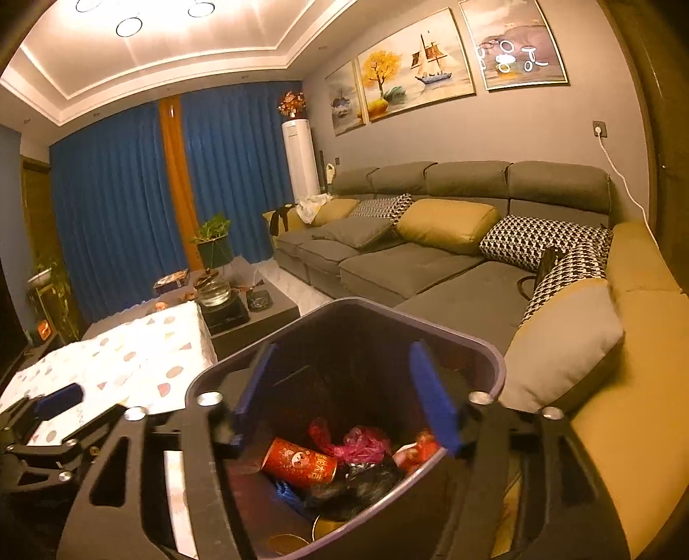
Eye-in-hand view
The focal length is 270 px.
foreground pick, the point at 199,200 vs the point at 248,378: The point at 248,378
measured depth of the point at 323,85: 2.65 m
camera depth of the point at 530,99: 1.02 m
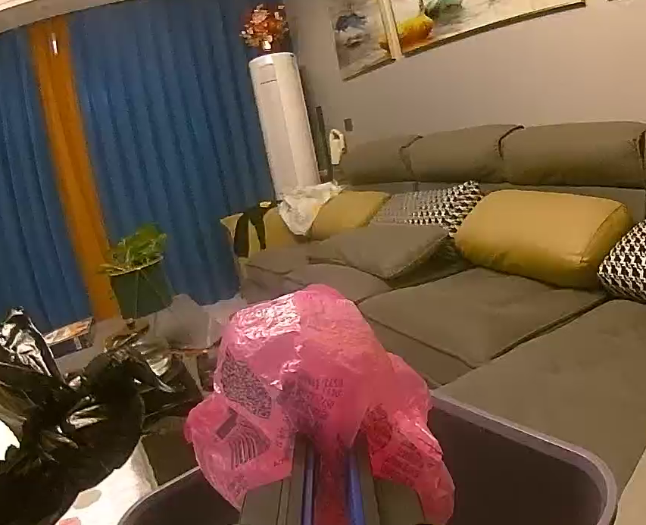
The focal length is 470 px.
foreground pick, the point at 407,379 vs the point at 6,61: The point at 407,379
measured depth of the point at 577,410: 0.73 m
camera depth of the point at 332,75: 3.20 m
